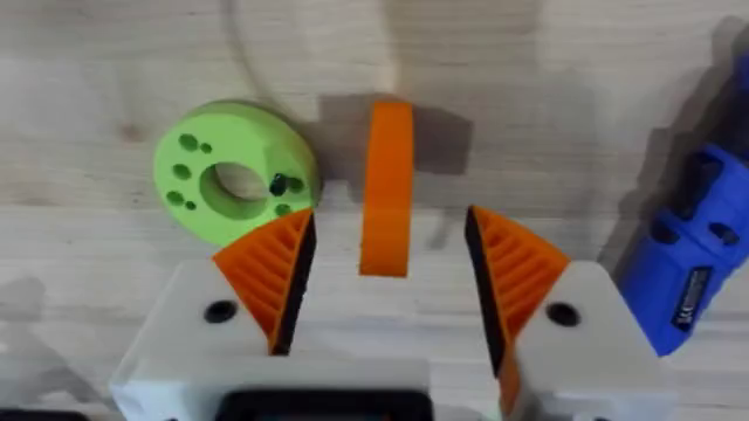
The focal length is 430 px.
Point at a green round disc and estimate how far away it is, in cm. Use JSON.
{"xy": [227, 133], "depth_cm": 21.3}
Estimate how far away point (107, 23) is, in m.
0.21
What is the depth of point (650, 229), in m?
0.24
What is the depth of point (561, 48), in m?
0.20
